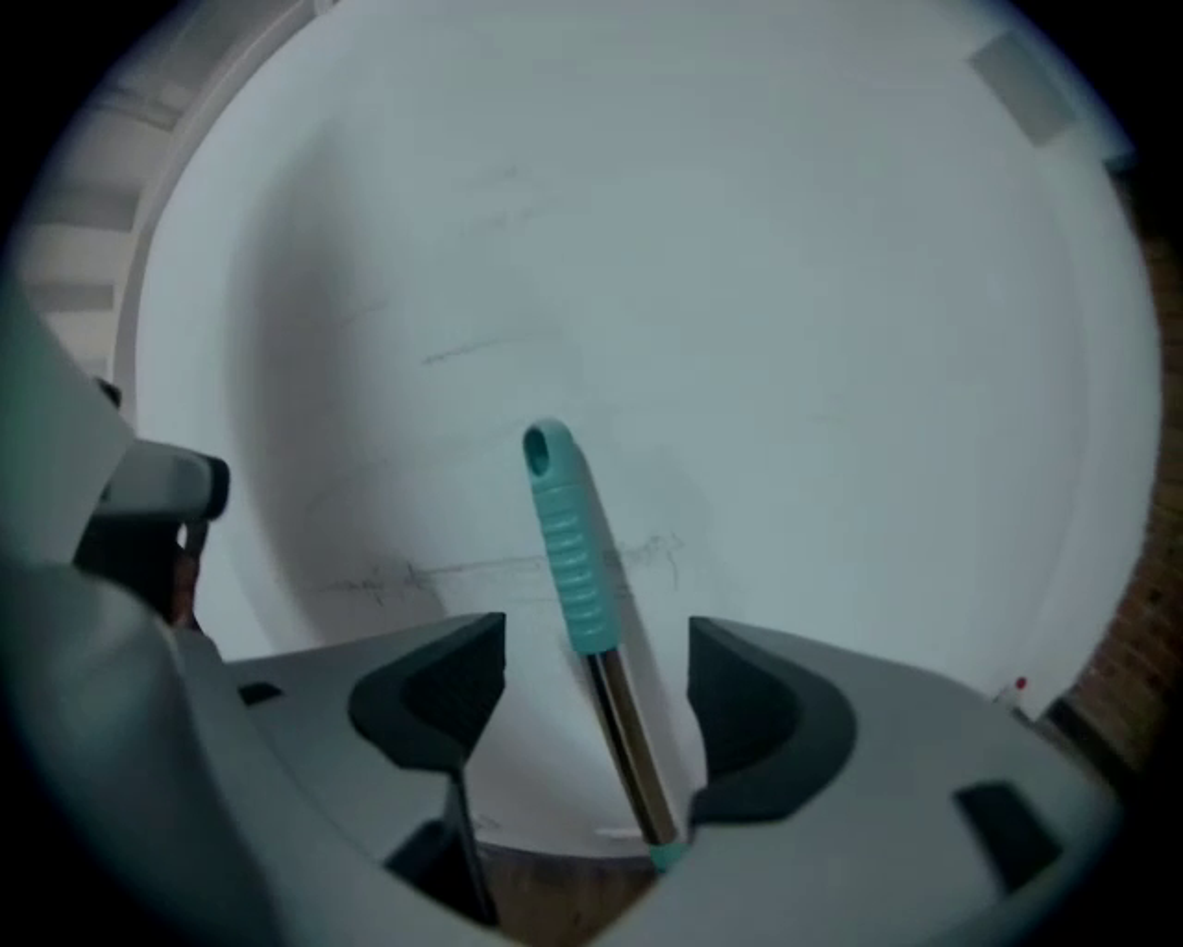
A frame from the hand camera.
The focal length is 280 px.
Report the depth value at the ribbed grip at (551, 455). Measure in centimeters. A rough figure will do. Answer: 11 centimeters from the camera.
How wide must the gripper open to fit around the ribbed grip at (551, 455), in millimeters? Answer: The ribbed grip at (551, 455): about 21 millimeters.
